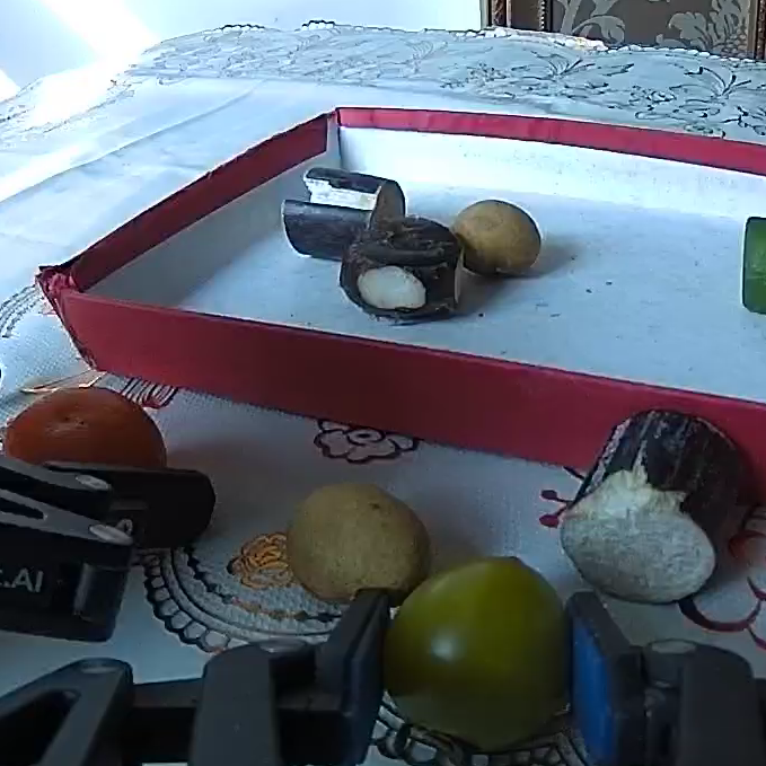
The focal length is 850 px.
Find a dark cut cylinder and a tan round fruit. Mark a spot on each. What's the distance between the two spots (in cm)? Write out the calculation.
Dark cut cylinder: at (662, 520), depth ≈ 16.3 cm
Tan round fruit: at (360, 543), depth ≈ 16.9 cm
Offset in the image plane ≈ 6.1 cm
Depth offset = 16.9 - 16.3 = 0.6 cm
Total distance = √(offset in the image plane² + depth offset²) = √(6.1² + 0.6²) = 6.1 cm
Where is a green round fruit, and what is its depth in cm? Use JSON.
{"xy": [478, 633], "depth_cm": 12.3}
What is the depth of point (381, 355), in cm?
20.5
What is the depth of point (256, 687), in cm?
8.4
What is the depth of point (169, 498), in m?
0.185
